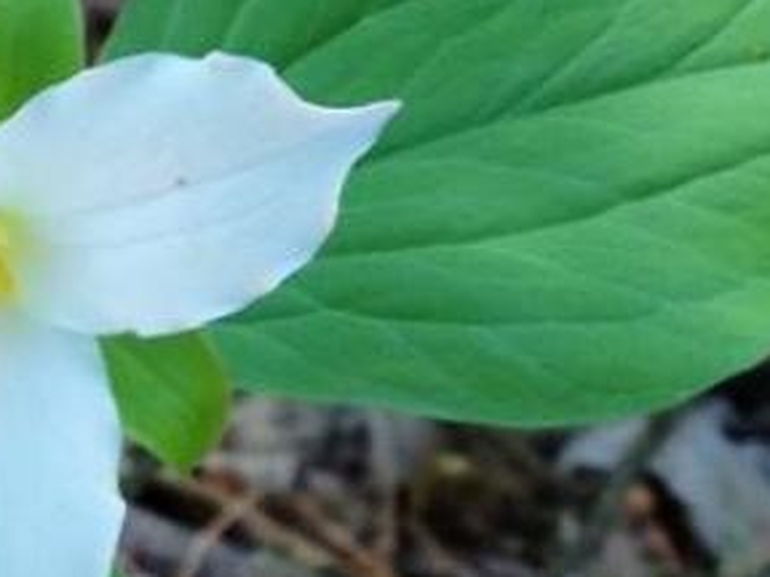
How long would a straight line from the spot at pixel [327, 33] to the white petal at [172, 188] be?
6.2 centimeters.
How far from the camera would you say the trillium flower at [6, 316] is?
33.5 centimeters.
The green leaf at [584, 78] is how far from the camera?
37.3 centimeters.
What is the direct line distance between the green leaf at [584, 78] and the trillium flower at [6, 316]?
8.2 centimeters.
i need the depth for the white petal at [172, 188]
32.5 centimeters.
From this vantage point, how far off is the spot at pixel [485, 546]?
53.6 centimeters.
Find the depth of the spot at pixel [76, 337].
33.8 centimeters.
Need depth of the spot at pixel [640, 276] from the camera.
36.6 centimeters.
